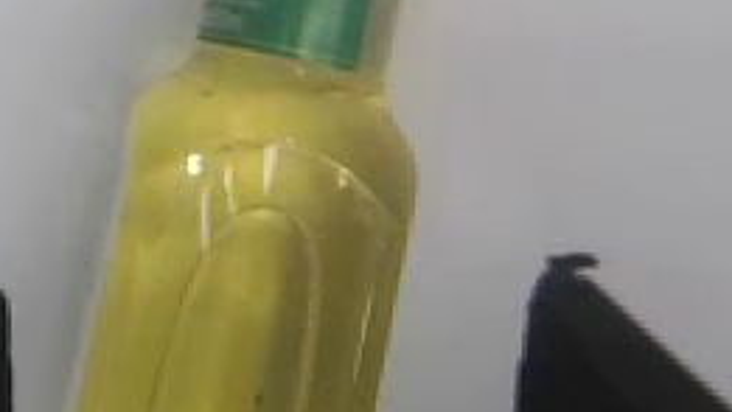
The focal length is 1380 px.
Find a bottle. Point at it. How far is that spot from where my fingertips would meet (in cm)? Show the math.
Where the fingertips would meet: at (267, 376), depth: about 12.0 cm
Bottle: at (242, 365), depth: about 26.7 cm
Ahead = object depth - fingertip depth = 26.7 - 12.0 = 14.7 cm
Right of the fingertips: about -0.2 cm
Down from the fingertips: about 3.7 cm
Straight-line distance = sqrt(ahead^2 + right^2 + down^2) = sqrt(14.7^2 + (-0.2)^2 + 3.7^2) = 15.2 cm
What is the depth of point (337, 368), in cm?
26.9
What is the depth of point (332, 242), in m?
0.27
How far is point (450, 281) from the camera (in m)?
0.33
